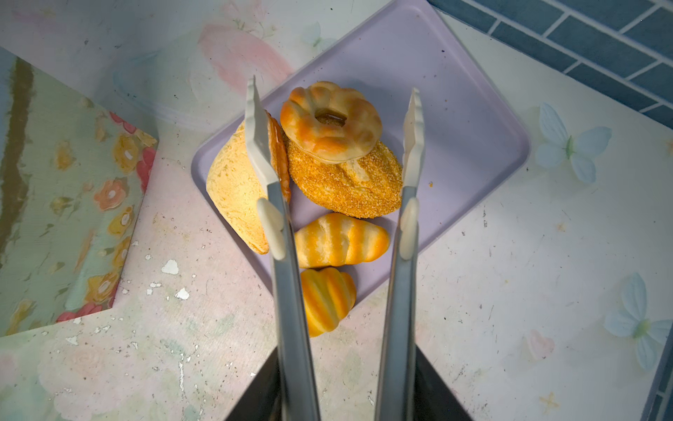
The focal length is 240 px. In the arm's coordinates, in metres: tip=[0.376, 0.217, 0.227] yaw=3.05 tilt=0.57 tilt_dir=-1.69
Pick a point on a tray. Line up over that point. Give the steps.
Tray: at (403, 50)
Going straight down, the gripper lands at: (337, 286)
Error right in the image ≈ 0.088 m
Error up in the image ≈ 0.285 m
Image right, in the arm's axes = (cos(yaw), sin(yaw)) = (cos(3.05), sin(3.05)) = (-0.996, 0.091)
Image up, in the arm's axes = (-sin(yaw), cos(yaw)) = (-0.091, -0.996)
Move = error right * image right + error up * image up = 0.088 * (-0.996, 0.091) + 0.285 * (-0.091, -0.996) = (-0.114, -0.276) m
Goal = tip + move = (0.376, 0.217) + (-0.114, -0.276) = (0.262, -0.059) m
Length of the move = sqrt((-0.114)^2 + (-0.276)^2) = 0.299 m
Lined up before the move (within 0.02 m)? 0.299 >= 0.02, so no
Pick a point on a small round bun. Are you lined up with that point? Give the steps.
Small round bun: at (335, 144)
Going straight down, the gripper lands at: (337, 286)
Error right in the image ≈ -0.002 m
Error up in the image ≈ 0.130 m
Image right, in the arm's axes = (cos(yaw), sin(yaw)) = (cos(3.05), sin(3.05)) = (-0.996, 0.091)
Image up, in the arm's axes = (-sin(yaw), cos(yaw)) = (-0.091, -0.996)
Move = error right * image right + error up * image up = -0.002 * (-0.996, 0.091) + 0.130 * (-0.091, -0.996) = (-0.010, -0.130) m
Goal = tip + move = (0.376, 0.217) + (-0.010, -0.130) = (0.366, 0.087) m
Length of the move = sqrt((-0.010)^2 + (-0.130)^2) = 0.130 m
Lined up (within 0.02 m)? 0.130 >= 0.02, so no
